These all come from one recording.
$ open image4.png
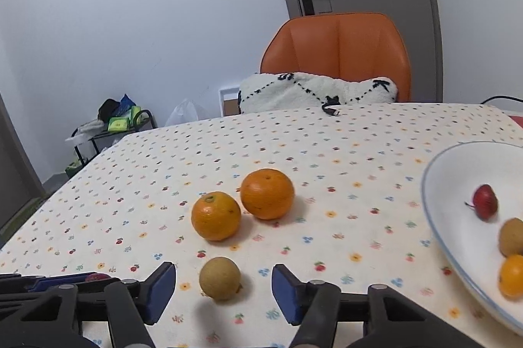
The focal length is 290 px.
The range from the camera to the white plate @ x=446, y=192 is 17 cm.
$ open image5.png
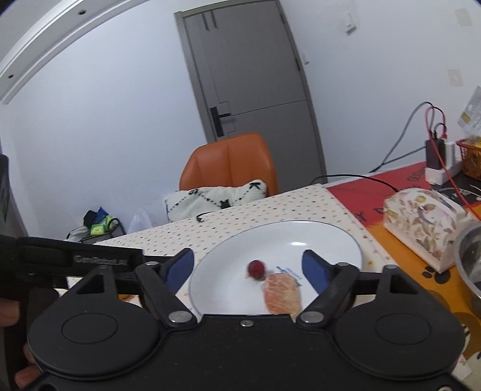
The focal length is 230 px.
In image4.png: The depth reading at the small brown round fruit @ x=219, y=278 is 17 cm.
